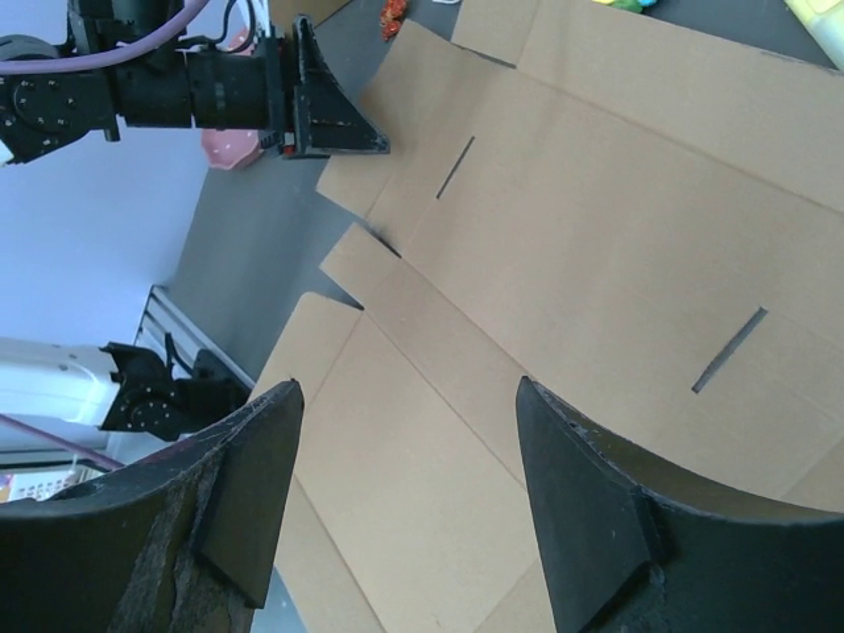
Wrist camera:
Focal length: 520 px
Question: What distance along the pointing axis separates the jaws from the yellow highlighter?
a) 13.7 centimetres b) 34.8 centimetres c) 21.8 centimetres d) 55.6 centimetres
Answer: c)

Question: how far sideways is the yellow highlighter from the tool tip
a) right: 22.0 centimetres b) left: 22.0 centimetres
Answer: a)

